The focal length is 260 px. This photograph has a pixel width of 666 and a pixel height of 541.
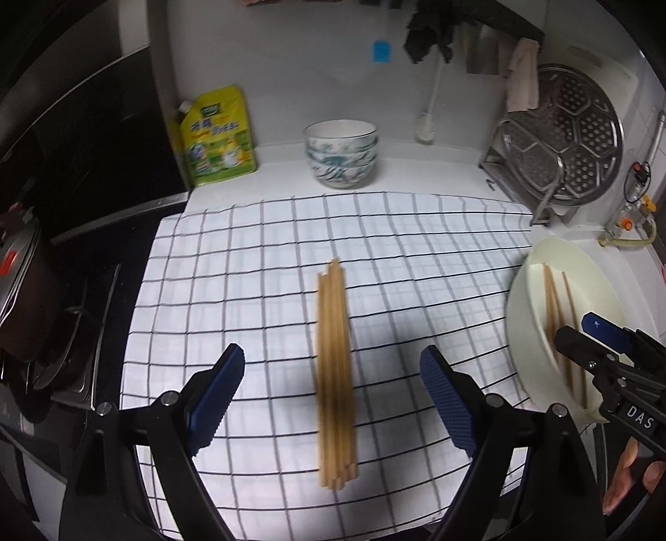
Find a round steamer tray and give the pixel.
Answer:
[575,133]

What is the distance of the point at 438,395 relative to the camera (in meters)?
0.089

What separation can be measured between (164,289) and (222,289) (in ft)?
0.278

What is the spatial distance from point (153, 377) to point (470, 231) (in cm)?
49.8

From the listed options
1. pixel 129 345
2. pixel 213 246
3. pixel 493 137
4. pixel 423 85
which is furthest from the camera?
pixel 493 137

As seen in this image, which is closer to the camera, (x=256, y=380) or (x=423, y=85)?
(x=256, y=380)

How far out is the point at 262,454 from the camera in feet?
0.629

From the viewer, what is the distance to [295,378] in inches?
9.42

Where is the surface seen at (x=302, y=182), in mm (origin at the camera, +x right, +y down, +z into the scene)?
(-52, -169, 426)

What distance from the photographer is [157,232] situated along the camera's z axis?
325mm

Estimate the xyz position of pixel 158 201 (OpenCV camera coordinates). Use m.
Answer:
(-0.328, -0.146, 0.383)

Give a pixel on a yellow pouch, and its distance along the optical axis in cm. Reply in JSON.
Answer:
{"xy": [217, 137], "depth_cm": 37.3}

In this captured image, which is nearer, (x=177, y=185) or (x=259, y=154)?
(x=177, y=185)

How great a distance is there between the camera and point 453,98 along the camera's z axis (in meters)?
0.388

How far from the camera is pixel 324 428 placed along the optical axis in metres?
0.209

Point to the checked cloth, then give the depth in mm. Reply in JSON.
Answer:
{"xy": [250, 258], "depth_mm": 320}

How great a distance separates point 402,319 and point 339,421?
5.27 inches

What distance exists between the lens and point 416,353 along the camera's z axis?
26.0 centimetres

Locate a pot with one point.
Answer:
(25, 300)

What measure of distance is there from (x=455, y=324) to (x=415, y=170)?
34.2 centimetres

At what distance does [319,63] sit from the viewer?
321mm
